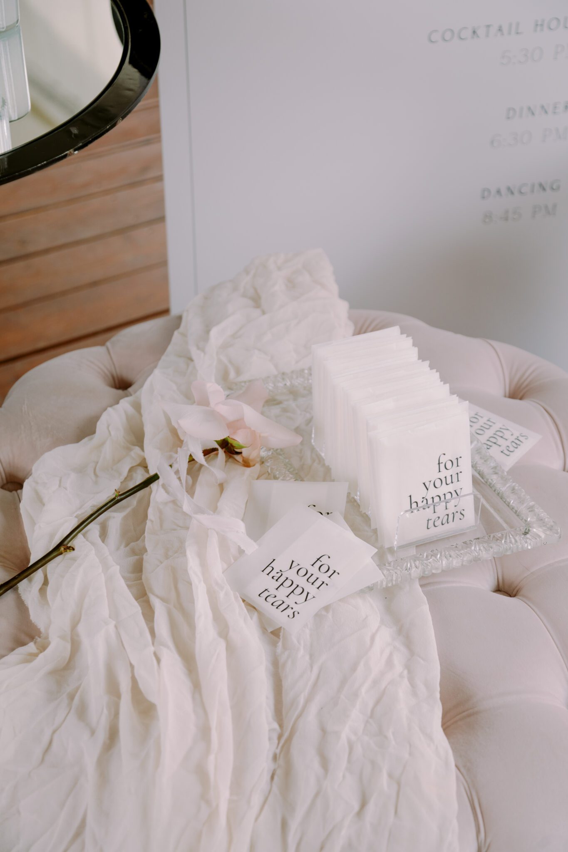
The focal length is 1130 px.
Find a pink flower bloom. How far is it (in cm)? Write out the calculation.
Location: (233, 420)
Edges: (170, 406), (300, 440)
Size in pixels = sqrt((300 - 170)^2 + (440 - 406)^2) = 134 px
Physical size: about 10.0 cm
Distance = focal length * physical size / size in pixels = 1130 * 10.0 / 134 = 84.3 cm
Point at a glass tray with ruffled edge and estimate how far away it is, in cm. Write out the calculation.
Location: (417, 560)
Edges: (231, 389), (553, 543)
Size in pixels = sqrt((553 - 231)^2 + (543 - 389)^2) = 357 px
Physical size: about 26.4 cm
Distance = focal length * physical size / size in pixels = 1130 * 26.4 / 357 = 83.6 cm
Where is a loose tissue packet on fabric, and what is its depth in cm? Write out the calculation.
Location: (298, 567)
Edges: (242, 596), (354, 535)
Size in pixels = sqrt((354 - 242)^2 + (596 - 535)^2) = 128 px
Physical size: about 8.9 cm
Distance = focal length * physical size / size in pixels = 1130 * 8.9 / 128 = 78.6 cm
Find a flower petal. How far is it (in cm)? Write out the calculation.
Location: (264, 426)
Edges: (225, 401), (295, 445)
Size in pixels = sqrt((295 - 225)^2 + (445 - 401)^2) = 83 px
Physical size: about 6.2 cm
Distance = focal length * physical size / size in pixels = 1130 * 6.2 / 83 = 84.4 cm
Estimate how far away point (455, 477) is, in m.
0.815
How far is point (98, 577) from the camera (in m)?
0.782
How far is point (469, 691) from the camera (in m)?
0.733
